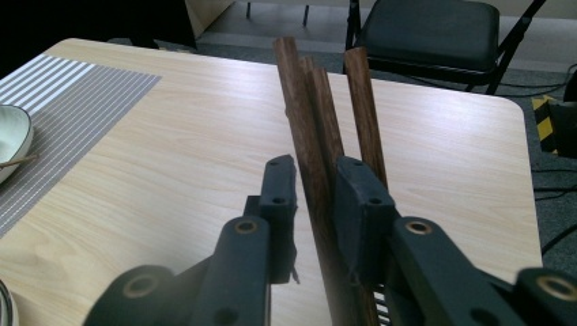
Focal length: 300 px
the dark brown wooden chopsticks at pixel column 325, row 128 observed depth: 99 mm.
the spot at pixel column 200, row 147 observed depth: 362 mm.
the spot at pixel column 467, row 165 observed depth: 305 mm.
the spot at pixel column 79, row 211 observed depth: 322 mm.
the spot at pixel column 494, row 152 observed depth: 310 mm.
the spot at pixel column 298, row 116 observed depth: 94 mm.
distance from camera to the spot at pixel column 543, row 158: 1047 mm.
